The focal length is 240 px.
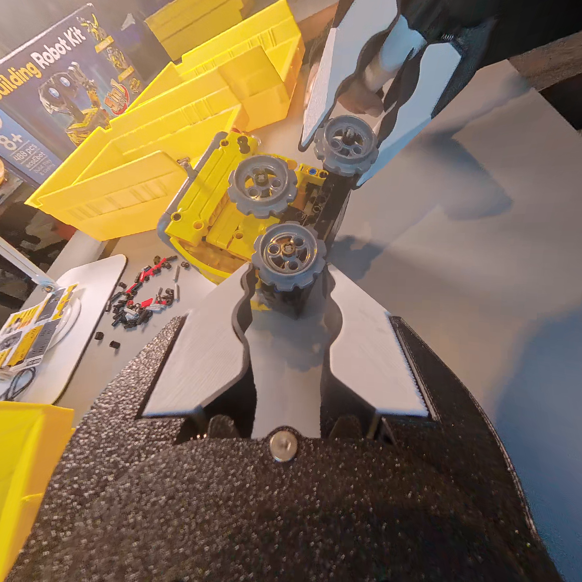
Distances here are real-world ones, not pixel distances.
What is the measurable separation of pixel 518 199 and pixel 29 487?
415mm

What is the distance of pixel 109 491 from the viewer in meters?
0.046

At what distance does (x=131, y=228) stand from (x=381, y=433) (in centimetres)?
45.7

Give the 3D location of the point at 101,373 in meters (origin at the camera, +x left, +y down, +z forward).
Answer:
(0.208, 0.091, 0.268)

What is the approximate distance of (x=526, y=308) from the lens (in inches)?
6.08

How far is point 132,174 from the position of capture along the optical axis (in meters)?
0.289

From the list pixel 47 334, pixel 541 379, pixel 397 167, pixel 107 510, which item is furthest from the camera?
pixel 47 334

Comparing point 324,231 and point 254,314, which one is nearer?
point 324,231

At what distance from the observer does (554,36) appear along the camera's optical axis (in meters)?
0.230

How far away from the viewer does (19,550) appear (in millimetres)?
150

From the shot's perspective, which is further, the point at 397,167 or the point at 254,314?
the point at 397,167

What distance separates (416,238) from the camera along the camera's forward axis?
0.209 metres

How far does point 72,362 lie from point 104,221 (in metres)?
0.219

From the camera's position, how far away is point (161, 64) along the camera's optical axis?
2.593ft

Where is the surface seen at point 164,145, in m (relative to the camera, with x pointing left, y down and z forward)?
(0.241, -0.277, 0.465)

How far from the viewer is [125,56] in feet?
1.649

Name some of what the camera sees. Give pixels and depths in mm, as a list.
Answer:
- grey tabletop (472, 252): 185 mm
- printed kit box (63, 72): 435 mm
- instruction sheet (28, 330): 358 mm

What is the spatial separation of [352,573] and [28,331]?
1.674 feet
